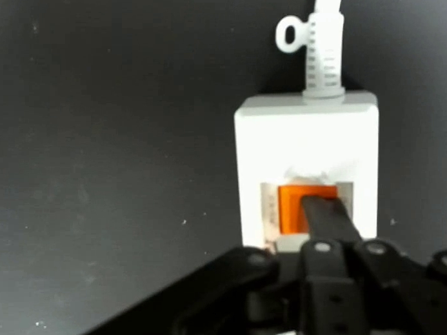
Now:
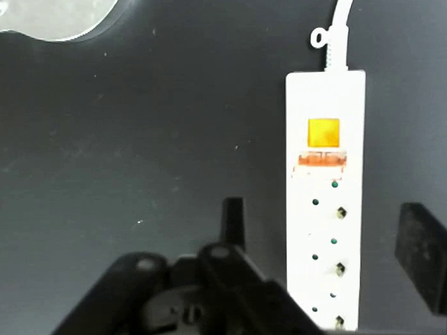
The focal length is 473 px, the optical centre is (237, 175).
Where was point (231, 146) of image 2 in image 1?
[176, 220]
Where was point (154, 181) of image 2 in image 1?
[56, 266]
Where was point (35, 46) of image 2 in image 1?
out of view
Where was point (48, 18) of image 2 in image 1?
out of view
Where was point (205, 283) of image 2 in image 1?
on the gripper
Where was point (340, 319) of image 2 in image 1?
out of view
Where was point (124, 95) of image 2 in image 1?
out of view
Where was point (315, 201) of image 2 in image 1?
hidden
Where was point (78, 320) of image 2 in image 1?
on the gripper
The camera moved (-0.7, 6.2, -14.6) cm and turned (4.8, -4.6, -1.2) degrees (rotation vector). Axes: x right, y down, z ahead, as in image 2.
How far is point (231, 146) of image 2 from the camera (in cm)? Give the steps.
Match in image 1: (176, 220)
Lens distortion: small
With the camera's turn undone = (176, 220) rotated by (-4.8, 4.6, 1.2) degrees = (212, 259)
Shift in y = 259 − 146 = 113 px
Pixels from centre = 259 − 175 = 84 px
Depth = (focal length × move down − pixels from centre × move ahead) / shift = (473 × 6.2 − 84 × (-14.6)) / 113 = (2932.6 − (-1226.4)) / 113 = 4159 / 113 = 36.8 cm
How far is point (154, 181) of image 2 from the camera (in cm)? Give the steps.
Match in image 1: (56, 266)
Lens distortion: small
With the camera's turn undone = (56, 266) rotated by (-4.8, 4.6, 1.2) degrees = (93, 301)
Shift in y = 301 − 181 = 120 px
Pixels from centre = 301 − 175 = 126 px
Depth = (focal length × move down − pixels from centre × move ahead) / shift = (473 × 6.2 − 126 × (-14.6)) / 120 = (2932.6 − (-1839.6)) / 120 = 4772.2 / 120 = 39.8 cm
